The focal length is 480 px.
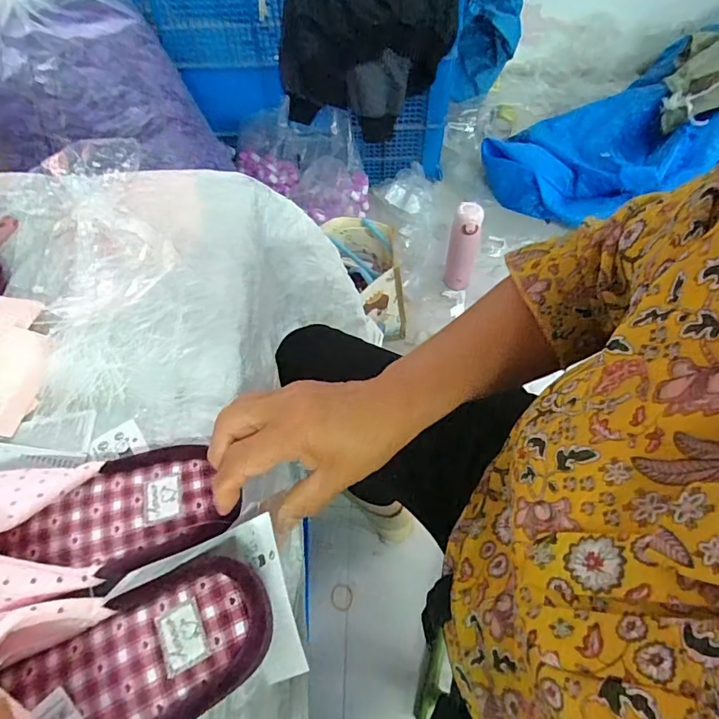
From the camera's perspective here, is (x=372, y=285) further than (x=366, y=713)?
Yes

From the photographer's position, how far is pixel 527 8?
142.8 centimetres

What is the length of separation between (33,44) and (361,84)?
0.596 m

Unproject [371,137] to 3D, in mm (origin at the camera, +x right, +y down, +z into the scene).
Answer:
(30, -549, 1174)

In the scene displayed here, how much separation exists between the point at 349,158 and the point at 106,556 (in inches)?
41.80

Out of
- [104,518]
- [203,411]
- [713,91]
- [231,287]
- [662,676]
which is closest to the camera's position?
[662,676]

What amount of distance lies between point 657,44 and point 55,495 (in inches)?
80.50

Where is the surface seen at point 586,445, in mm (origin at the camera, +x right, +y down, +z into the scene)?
(114, 43, 239)

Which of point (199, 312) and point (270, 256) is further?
point (270, 256)

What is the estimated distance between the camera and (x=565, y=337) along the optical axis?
1.111ft

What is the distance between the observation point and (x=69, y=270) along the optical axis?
452 millimetres

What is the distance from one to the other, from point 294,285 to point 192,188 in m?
0.185

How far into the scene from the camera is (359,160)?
119.5 centimetres

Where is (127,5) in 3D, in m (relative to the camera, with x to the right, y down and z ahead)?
(-0.432, -0.662, 0.892)

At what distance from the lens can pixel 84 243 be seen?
18.16 inches

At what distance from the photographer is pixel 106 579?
30.8cm

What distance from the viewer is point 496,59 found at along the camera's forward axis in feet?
4.319

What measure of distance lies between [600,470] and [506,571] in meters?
0.111

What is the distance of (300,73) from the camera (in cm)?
100.5

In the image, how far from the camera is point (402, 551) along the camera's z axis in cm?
84.1

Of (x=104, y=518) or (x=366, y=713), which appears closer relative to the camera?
(x=104, y=518)

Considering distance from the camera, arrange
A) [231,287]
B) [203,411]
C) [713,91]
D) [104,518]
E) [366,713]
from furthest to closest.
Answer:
[713,91], [366,713], [231,287], [203,411], [104,518]

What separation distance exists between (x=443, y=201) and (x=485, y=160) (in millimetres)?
143
